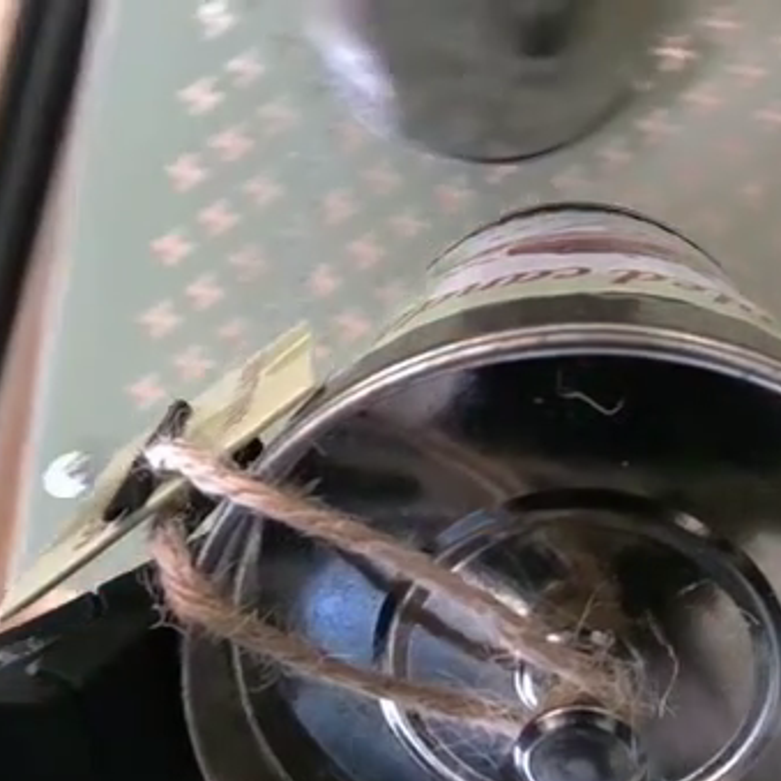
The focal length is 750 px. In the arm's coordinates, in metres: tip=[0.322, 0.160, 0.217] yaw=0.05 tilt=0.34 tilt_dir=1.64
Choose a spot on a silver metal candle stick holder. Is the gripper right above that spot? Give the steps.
Silver metal candle stick holder: at (616, 531)
Where the gripper would land: (574, 552)
Offset right in the image ≈ 0.001 m
Offset up in the image ≈ 0.009 m
Image right, in the arm's axes = (cos(yaw), sin(yaw)) = (cos(0.05), sin(0.05)) = (0.999, 0.050)
Image up, in the arm's axes = (-sin(yaw), cos(yaw)) = (-0.050, 0.999)
Move = offset right × image right + offset up × image up = 0.001 × (0.999, 0.050) + 0.009 × (-0.050, 0.999) = (0.001, 0.009) m
Goal = tip + move = (0.322, 0.160) + (0.001, 0.009) = (0.323, 0.169) m
Length of the move = √(0.001² + 0.009²) = 0.009 m
Lined up (within 0.02 m)? 0.009 < 0.02, so yes
